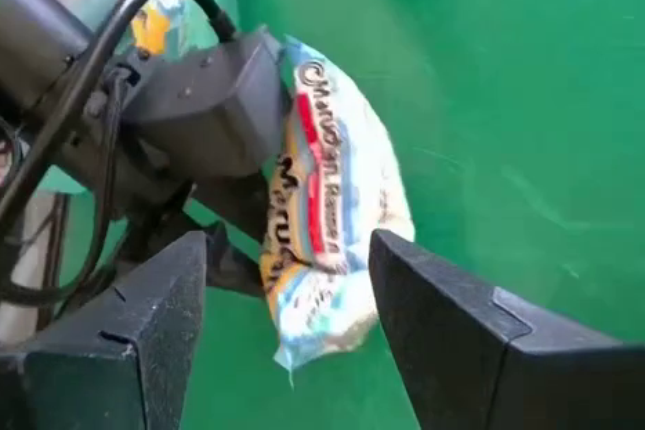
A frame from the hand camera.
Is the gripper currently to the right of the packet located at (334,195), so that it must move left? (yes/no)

No.

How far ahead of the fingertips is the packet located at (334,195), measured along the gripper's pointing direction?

0.055 meters.

